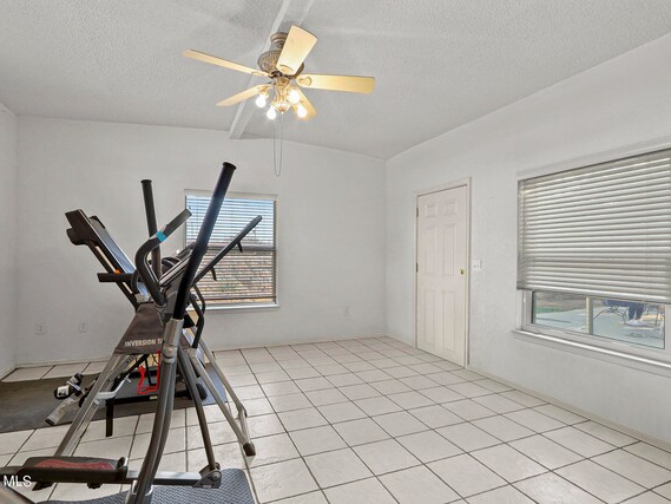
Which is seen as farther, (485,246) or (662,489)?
(485,246)

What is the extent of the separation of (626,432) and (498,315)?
1329 millimetres

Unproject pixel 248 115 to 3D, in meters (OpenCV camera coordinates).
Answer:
(-0.95, -1.49, 4.01)

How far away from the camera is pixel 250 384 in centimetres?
358

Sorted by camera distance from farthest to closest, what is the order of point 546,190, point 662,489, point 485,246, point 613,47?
point 485,246 > point 546,190 > point 613,47 > point 662,489

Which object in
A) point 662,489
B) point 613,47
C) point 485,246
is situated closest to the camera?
point 662,489

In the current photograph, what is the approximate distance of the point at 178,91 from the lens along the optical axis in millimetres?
3492

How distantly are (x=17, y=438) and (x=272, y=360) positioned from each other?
2359 millimetres

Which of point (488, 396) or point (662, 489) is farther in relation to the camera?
point (488, 396)

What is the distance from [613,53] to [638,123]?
55 centimetres

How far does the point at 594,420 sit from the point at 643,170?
1.89 m

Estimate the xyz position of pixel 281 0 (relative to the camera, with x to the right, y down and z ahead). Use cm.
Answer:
(-34, -154, 227)

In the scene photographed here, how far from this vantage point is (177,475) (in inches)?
71.2

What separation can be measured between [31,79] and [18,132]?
3.70 feet

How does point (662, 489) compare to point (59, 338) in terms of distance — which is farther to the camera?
point (59, 338)

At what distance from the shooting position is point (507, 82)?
3203 millimetres

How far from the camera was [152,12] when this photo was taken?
2355 mm

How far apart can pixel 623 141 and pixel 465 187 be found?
62.2 inches

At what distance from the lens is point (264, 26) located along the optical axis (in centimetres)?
251

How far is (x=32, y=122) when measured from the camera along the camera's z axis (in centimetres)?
403

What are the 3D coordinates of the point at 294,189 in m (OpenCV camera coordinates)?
(-0.58, -0.87, 5.16)

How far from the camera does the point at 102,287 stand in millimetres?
4243

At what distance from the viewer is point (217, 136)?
15.6 feet
